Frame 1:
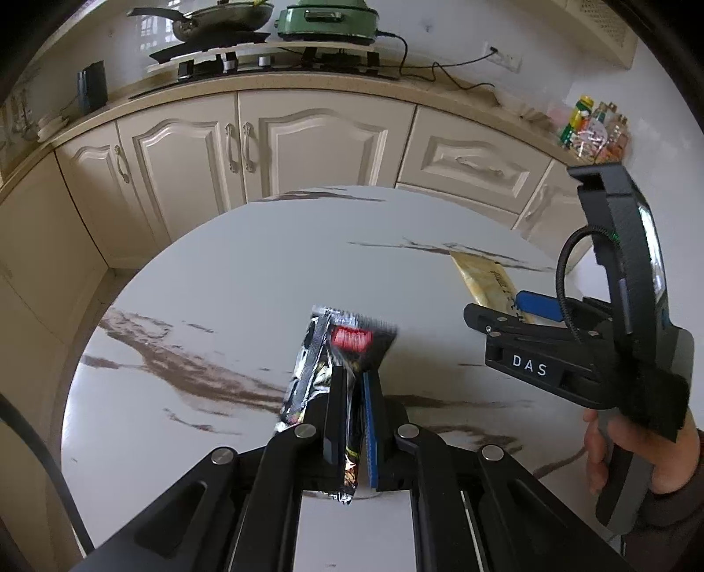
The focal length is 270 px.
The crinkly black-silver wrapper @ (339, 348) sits 4.4 in from the camera.
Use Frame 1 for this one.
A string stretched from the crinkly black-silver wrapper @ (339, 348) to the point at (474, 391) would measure 3.0 in.
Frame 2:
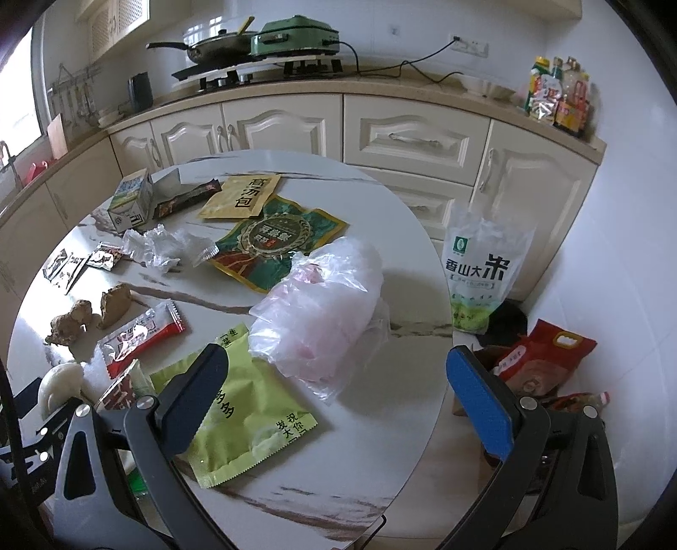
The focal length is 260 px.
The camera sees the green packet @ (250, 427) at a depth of 4.7 in.
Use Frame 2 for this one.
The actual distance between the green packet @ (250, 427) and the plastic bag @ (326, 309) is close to 3.1 in.
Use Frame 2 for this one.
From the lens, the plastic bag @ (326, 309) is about 5.5 in away.
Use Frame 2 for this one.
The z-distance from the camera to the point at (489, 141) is 22.4 in.
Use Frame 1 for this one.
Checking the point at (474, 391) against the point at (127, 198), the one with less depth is the point at (474, 391).
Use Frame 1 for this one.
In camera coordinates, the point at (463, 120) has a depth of 18.5 in.
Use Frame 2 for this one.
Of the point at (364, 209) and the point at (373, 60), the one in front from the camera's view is the point at (364, 209).
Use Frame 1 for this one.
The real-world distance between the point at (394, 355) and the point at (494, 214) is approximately 28.1 in.
